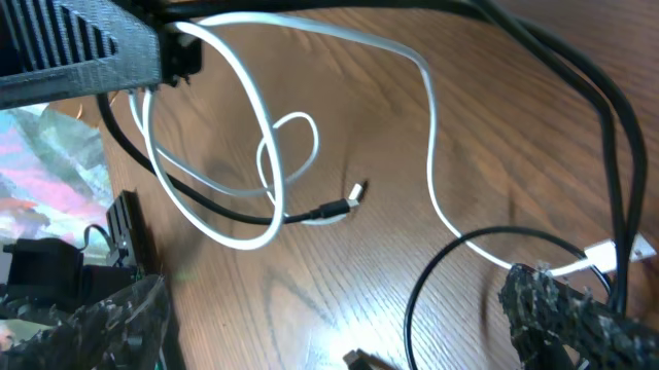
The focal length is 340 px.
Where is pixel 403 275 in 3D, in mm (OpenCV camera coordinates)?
(65, 78, 281)

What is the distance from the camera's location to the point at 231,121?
49.5 cm

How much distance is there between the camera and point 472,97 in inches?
11.53

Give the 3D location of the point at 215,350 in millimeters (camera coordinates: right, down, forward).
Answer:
(-127, 192, 380)

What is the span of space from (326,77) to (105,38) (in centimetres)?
33.1

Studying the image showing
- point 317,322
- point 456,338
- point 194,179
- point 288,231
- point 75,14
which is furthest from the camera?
point 194,179

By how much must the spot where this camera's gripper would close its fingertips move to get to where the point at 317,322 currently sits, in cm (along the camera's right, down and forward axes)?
(-0.8, 9.7, 22.1)

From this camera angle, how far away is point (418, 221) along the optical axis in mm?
288

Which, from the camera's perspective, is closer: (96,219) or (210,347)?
(210,347)

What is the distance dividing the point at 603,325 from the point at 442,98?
27.4 cm

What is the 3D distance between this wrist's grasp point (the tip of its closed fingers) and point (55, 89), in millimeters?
105

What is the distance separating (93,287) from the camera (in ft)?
1.365

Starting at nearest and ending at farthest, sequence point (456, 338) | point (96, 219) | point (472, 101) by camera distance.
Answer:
point (456, 338)
point (472, 101)
point (96, 219)

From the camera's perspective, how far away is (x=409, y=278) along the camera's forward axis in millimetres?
278

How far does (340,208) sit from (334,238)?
1.25 inches

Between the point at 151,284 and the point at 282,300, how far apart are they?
0.275 meters

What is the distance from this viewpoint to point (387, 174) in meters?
0.318

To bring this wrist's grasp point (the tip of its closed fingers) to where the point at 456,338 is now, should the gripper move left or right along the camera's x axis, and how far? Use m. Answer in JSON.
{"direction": "right", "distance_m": 0.096}

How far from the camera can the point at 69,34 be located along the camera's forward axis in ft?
0.308

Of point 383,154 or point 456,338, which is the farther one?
point 383,154

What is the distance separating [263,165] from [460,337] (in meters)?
0.289

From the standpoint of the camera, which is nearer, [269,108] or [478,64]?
[478,64]

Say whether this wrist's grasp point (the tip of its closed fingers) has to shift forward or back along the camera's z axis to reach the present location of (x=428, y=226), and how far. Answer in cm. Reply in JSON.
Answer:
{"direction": "forward", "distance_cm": 18.6}

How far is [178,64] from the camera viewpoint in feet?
0.328

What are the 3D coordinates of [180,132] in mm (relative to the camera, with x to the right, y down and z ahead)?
(-252, -89, 577)

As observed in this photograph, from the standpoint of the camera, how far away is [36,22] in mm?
95

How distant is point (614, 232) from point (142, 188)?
0.641 m
